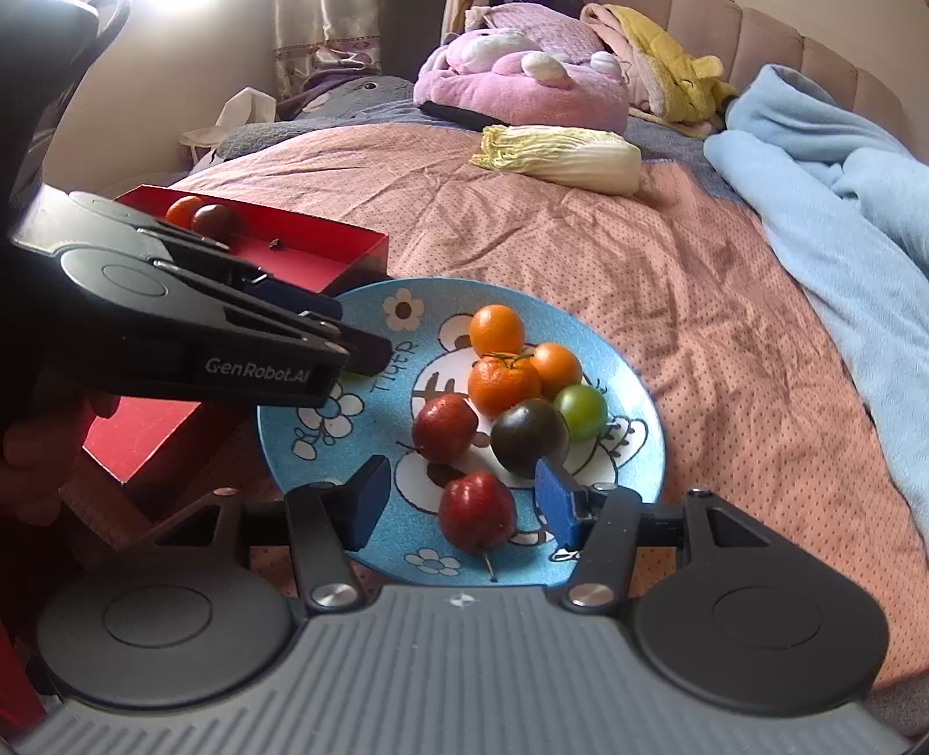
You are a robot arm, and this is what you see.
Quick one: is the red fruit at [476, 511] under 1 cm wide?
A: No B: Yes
A
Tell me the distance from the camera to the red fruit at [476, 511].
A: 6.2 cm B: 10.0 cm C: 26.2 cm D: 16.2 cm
D
